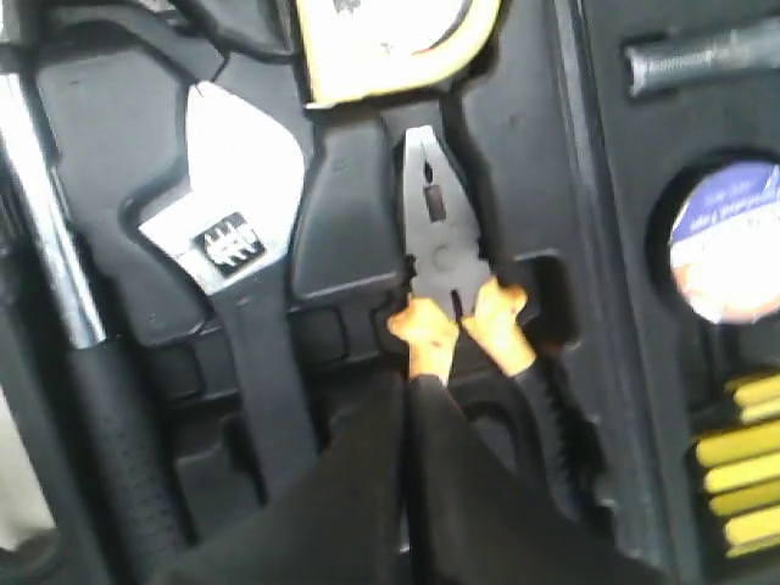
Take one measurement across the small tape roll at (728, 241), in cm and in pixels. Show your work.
True span ≈ 5.3 cm
Opposite edges: (724, 167), (724, 323)
Apparent span = 323 - 167 = 156 px
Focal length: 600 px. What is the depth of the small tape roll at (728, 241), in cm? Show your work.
Depth = focal length · true span / apparent span = 600 · 5.3 / 156 = 20.4 cm
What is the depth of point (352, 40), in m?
0.165
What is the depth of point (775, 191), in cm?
19.9
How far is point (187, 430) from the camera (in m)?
0.192
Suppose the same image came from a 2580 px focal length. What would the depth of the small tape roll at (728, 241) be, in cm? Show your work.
Depth = focal length · true span / apparent span = 2580 · 5.3 / 156 = 87.7 cm
